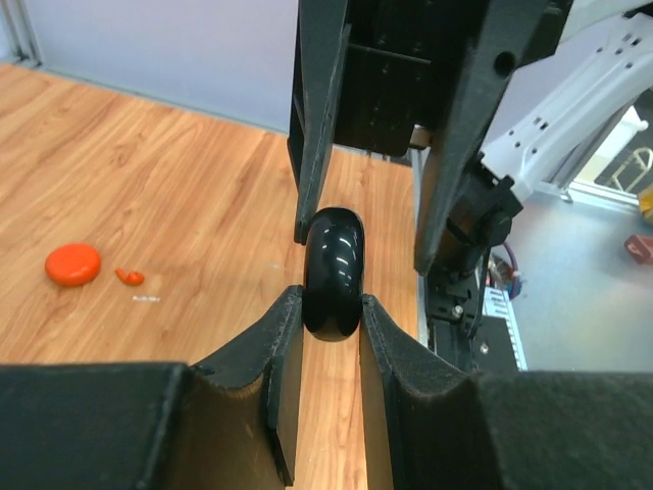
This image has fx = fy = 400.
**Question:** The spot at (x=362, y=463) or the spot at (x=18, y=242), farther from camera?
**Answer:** The spot at (x=18, y=242).

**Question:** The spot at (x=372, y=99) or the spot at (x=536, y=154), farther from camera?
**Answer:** The spot at (x=536, y=154).

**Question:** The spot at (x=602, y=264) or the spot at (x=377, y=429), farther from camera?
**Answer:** The spot at (x=602, y=264).

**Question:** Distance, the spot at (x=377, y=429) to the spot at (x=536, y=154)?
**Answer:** 16.1 inches.

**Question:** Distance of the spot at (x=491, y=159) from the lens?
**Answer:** 17.0 inches.

